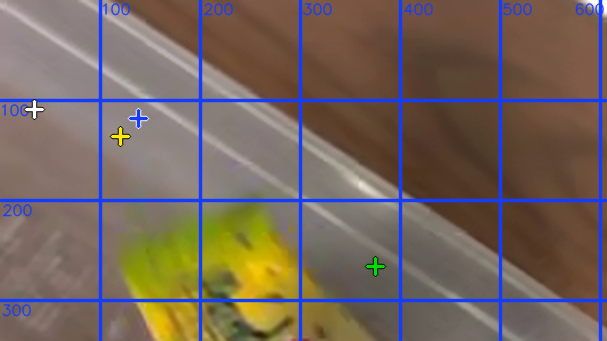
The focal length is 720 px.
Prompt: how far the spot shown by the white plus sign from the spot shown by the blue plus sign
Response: 7.2 cm

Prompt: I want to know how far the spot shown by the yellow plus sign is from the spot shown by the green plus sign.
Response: 10.9 cm

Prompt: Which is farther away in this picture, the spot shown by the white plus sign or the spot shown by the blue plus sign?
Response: the spot shown by the white plus sign

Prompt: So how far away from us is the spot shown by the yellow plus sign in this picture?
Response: 28.9 cm

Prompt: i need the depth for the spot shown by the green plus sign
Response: 25.5 cm

